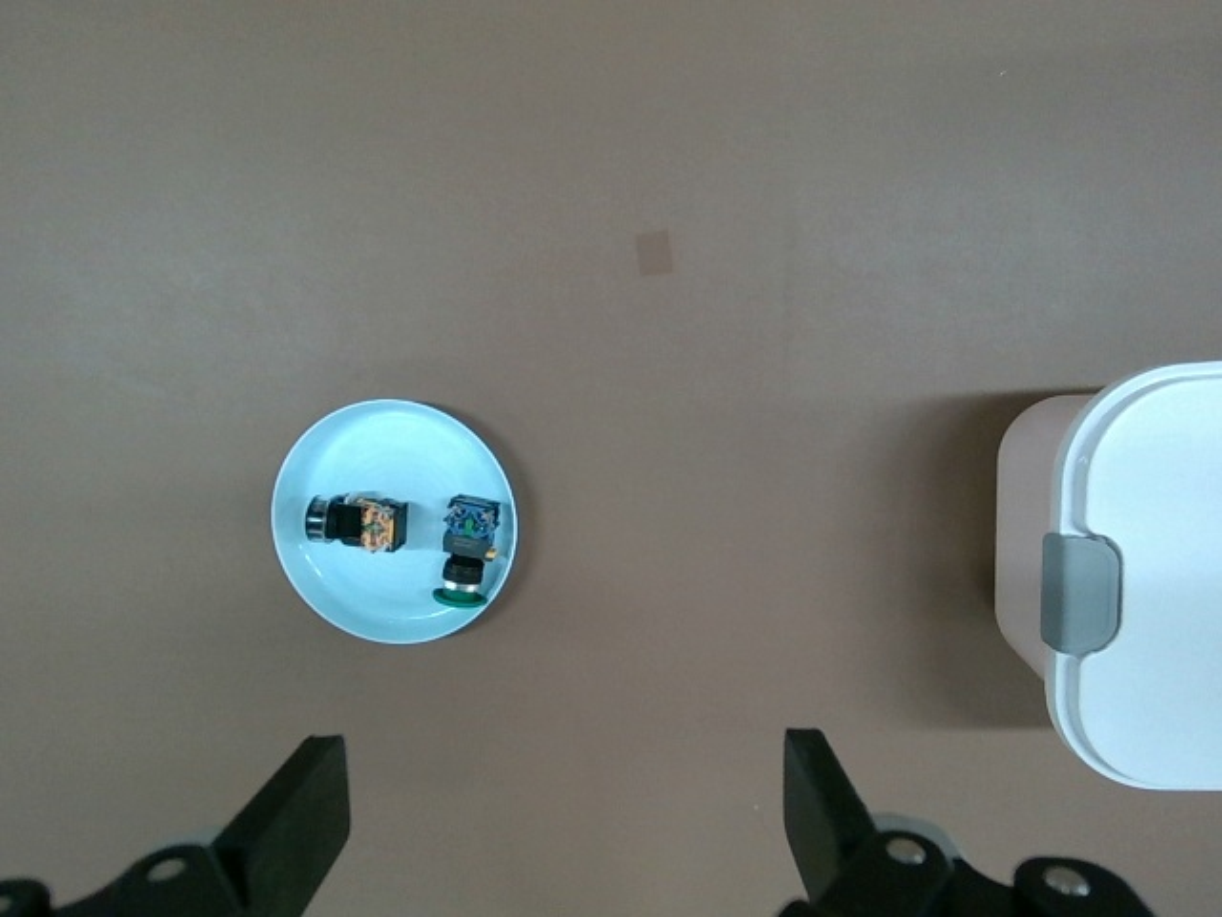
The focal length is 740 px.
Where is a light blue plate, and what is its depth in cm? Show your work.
Position in the image: (405, 449)
Edge pixels: (310, 605), (478, 437)
Size in pixels = sqrt((478 - 310)^2 + (605 - 437)^2) = 238 px
Physical size ≈ 18.2 cm
Distance = focal length * physical size / size in pixels = 740 * 18.2 / 238 = 56.6 cm
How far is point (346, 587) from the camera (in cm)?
56.9
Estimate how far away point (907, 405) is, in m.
0.534
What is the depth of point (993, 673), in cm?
55.4
